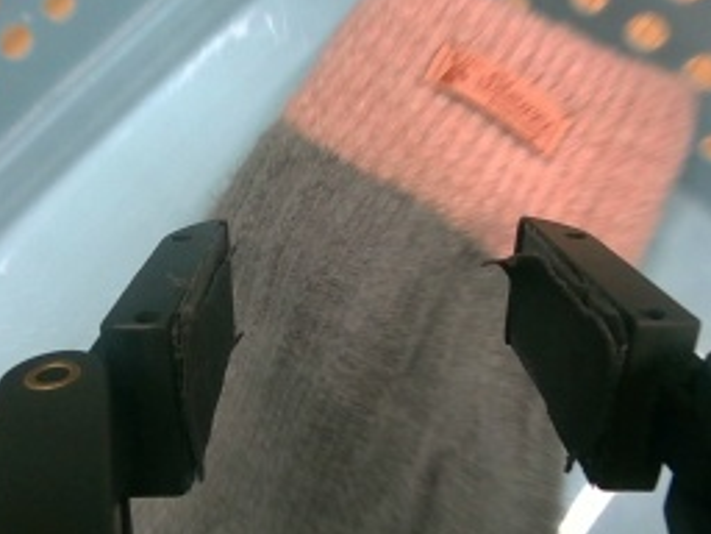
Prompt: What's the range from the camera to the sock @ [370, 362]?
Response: 6 inches

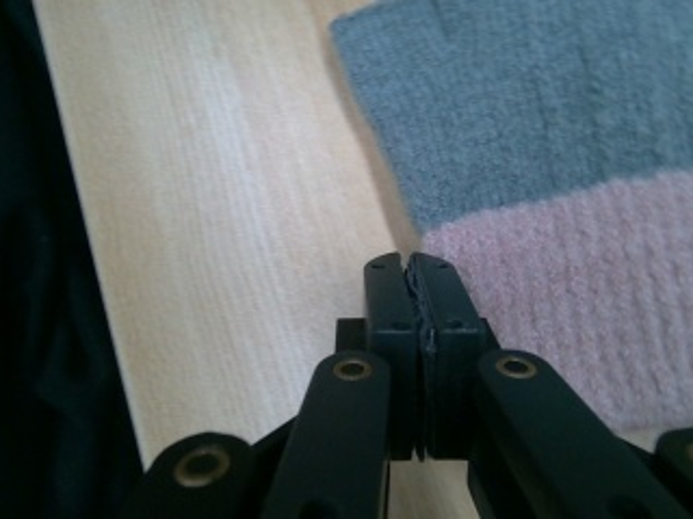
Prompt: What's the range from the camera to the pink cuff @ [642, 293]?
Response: 3 inches

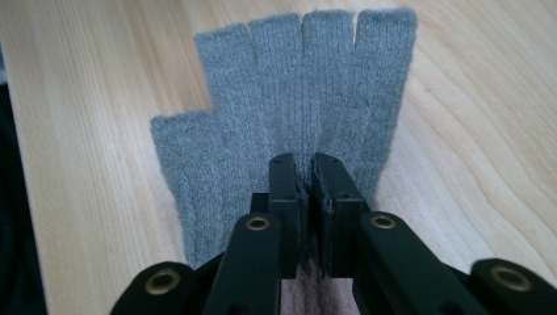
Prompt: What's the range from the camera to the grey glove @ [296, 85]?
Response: 5 inches

